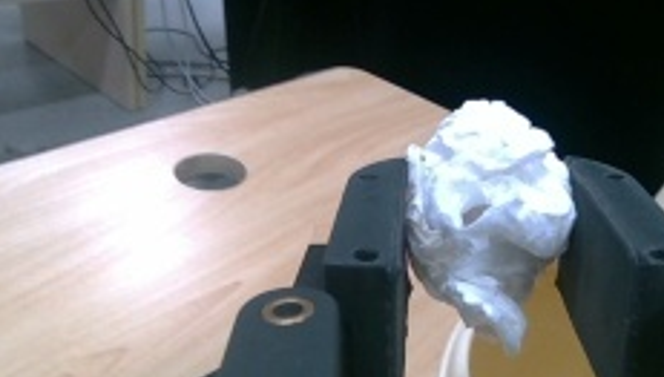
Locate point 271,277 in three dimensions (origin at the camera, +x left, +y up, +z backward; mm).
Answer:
(34, -52, -377)

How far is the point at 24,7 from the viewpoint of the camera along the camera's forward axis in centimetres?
201.5

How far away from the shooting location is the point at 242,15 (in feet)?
5.148

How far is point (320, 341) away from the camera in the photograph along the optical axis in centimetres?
6.6

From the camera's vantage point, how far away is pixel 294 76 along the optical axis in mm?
1566

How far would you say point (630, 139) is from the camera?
0.925 meters

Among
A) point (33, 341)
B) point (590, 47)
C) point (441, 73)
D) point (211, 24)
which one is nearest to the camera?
point (33, 341)

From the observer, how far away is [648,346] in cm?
7.2

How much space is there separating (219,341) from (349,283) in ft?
0.894

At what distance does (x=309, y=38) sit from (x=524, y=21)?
59.8 centimetres

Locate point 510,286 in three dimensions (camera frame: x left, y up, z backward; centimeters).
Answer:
(-2.7, -1.5, -9.0)

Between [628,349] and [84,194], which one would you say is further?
[84,194]

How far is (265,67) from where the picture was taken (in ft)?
5.250

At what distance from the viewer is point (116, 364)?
31.5 centimetres

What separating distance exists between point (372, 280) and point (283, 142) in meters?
0.447

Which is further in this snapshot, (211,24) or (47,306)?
(211,24)

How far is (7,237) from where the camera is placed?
1.257ft

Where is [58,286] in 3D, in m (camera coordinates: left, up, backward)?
(0.143, -0.052, -0.355)

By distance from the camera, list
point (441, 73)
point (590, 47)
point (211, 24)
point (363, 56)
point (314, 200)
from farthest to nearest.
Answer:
point (211, 24), point (363, 56), point (441, 73), point (590, 47), point (314, 200)

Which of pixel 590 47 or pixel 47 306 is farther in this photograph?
pixel 590 47

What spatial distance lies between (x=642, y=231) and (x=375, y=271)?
3.4cm

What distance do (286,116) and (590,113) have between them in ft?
2.052

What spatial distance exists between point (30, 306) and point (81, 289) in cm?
2.5
